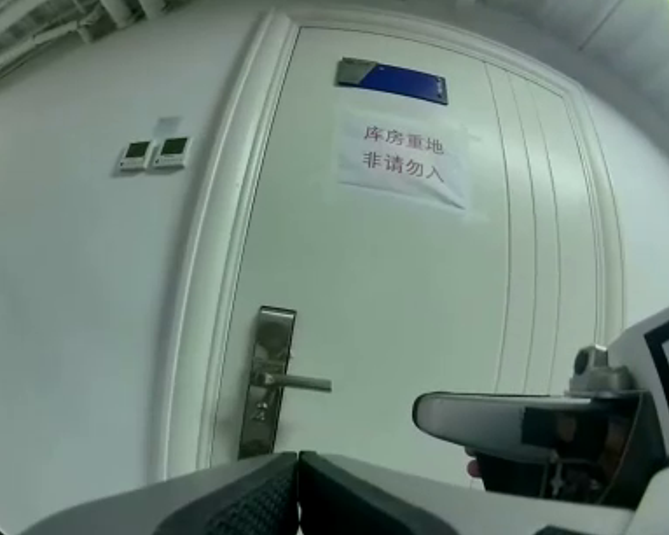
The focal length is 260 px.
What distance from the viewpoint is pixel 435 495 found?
0.056 m

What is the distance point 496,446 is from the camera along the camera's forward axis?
10.7 centimetres

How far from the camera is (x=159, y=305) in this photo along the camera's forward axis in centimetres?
46.6

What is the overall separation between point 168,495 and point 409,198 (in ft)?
1.968

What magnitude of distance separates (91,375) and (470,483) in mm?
888

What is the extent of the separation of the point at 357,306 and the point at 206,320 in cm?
29.2

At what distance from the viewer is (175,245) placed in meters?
0.501

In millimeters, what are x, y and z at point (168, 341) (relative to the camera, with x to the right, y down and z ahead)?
(-317, 133, 427)

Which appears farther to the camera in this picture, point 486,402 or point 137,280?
point 137,280

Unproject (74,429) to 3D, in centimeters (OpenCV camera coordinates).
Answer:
(-62.3, 36.3, 36.5)

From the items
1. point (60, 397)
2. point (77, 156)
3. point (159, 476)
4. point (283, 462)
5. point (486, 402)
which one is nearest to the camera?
point (283, 462)

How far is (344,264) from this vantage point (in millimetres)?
522

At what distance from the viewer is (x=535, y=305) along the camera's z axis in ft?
1.761

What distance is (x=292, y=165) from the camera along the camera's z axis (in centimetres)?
57.1

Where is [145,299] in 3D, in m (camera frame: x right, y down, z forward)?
(-0.394, 0.054, 0.466)

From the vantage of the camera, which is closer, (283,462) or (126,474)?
(283,462)

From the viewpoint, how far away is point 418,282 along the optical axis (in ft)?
1.722

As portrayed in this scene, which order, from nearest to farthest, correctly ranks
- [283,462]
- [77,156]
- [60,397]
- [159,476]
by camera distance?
[283,462] → [159,476] → [60,397] → [77,156]

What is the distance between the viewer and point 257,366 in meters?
0.448

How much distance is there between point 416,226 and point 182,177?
0.523 m

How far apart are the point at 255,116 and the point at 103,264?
0.498m

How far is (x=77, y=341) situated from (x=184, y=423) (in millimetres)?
347
